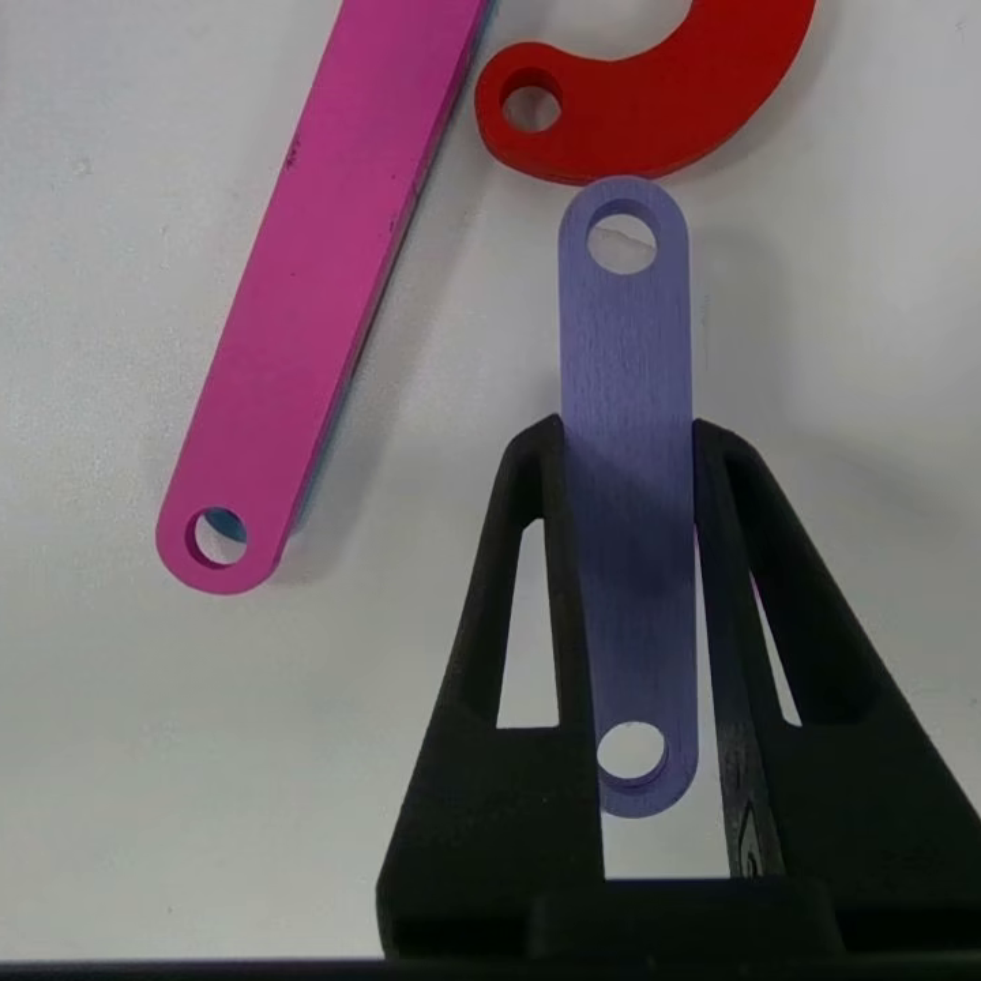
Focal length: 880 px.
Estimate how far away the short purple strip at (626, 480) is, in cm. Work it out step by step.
Actual span ≈ 8.8 cm
Endpoints: (622, 177), (632, 817)
Span in the image = √((632 − 622)² + (817 − 177)²) = 640 px
Distance from the camera = focal length × actual span ÷ span in the image = 880 × 8.8 ÷ 640 = 12.1 cm
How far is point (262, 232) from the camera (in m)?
0.14
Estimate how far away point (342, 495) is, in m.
0.15
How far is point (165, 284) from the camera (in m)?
0.14
